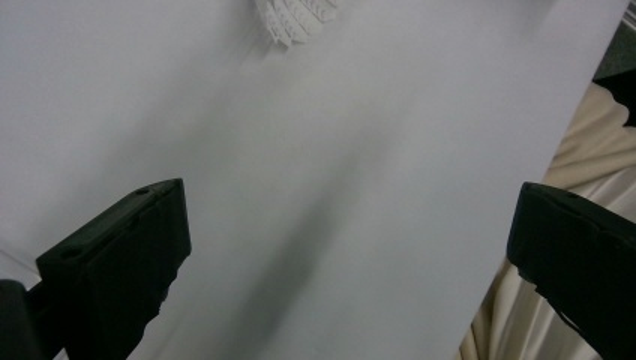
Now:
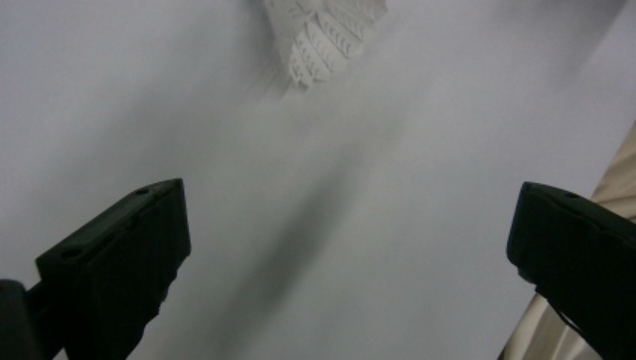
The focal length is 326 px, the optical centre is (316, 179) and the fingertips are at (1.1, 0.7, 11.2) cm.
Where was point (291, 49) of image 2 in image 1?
[269, 12]
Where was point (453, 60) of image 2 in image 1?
[421, 24]
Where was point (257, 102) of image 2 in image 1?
[240, 62]
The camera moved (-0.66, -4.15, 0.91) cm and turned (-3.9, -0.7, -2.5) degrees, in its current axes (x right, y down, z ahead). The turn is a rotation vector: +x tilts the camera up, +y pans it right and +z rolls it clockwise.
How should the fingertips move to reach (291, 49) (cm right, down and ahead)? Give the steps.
Same point in image 1: (269, 12)
Lens distortion: small
Without the rotation = (269, 12) rotated by (3.9, 0.7, 2.5) degrees = (279, -19)
Shift in y = -19 - 49 = -68 px
Pixels from centre = -19 - 179 = -198 px
Depth = (focal length * move down - pixels from centre * move ahead) / shift = (326 * (-4.15) - (-198) * 0.91) / (-68) = (-1352.9 - (-180.18)) / (-68) = -1172.72 / (-68) = 17.2 cm
Right of the camera = (x - centre x) * depth / focal length = (291 - 316) * 17.2 / 326 = -1.3 cm
Down from the camera = (y - centre y) * depth / focal length = (49 - 179) * 17.2 / 326 = -6.9 cm
Offset = (right, down, depth) - fingertips = (-1.3, -6.9, 17.2) - (1.1, 0.7, 11.2) = (-2.4, -7.6, 6.0) cm
Between the fingers? no
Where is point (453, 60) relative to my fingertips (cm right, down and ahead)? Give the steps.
Same point in image 1: (421, 24)
Lens distortion: small
Without the rotation = (421, 24) rotated by (3.9, 0.7, 2.5) degrees = (437, 0)
Shift in y = 0 - 60 = -60 px
Pixels from centre = 0 - 179 = -179 px
Depth = (focal length * move down - pixels from centre * move ahead) / shift = (326 * (-4.15) - (-179) * 0.91) / (-60) = (-1352.9 - (-162.89)) / (-60) = -1190.01 / (-60) = 19.8 cm
Right of the camera = (x - centre x) * depth / focal length = (453 - 316) * 19.8 / 326 = 8.3 cm
Down from the camera = (y - centre y) * depth / focal length = (60 - 179) * 19.8 / 326 = -7.2 cm
Offset = (right, down, depth) - fingertips = (8.3, -7.2, 19.8) - (1.1, 0.7, 11.2) = (7.2, -7.9, 8.6) cm
Between the fingers? no
